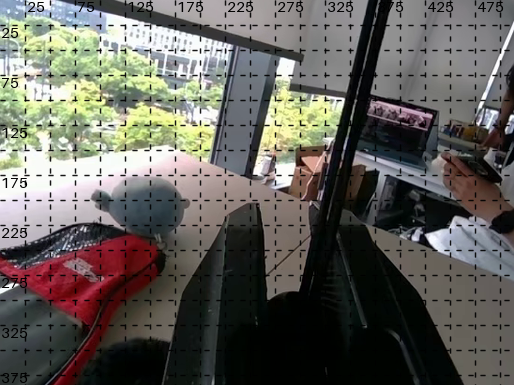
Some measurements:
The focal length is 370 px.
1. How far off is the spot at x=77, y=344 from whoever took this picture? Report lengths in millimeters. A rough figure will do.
252 millimetres from the camera.
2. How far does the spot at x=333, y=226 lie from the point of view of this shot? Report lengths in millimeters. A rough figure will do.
Close to 74 millimetres.
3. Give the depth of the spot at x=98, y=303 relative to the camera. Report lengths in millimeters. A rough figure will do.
About 284 millimetres from the camera.
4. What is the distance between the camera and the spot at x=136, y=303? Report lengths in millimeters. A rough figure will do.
It's about 321 millimetres away.
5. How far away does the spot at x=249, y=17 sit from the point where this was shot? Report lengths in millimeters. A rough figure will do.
About 882 millimetres.
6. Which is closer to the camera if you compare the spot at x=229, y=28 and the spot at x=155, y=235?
the spot at x=155, y=235
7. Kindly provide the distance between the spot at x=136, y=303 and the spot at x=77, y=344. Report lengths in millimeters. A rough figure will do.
Around 72 millimetres.
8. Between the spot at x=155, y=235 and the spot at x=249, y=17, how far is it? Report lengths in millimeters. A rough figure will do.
Approximately 678 millimetres.
